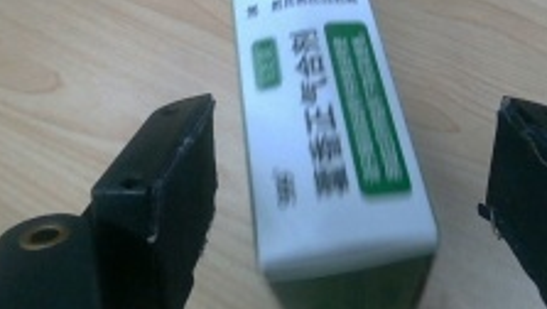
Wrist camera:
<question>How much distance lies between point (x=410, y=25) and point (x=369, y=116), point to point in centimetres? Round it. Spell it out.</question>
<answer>fourteen centimetres</answer>
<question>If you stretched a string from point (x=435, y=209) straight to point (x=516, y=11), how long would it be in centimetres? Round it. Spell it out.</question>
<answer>ten centimetres</answer>
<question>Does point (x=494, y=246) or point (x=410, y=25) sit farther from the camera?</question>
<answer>point (x=410, y=25)</answer>
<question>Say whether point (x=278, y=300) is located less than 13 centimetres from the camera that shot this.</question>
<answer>yes</answer>
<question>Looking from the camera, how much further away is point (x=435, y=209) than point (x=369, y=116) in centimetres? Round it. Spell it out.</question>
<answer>nine centimetres</answer>
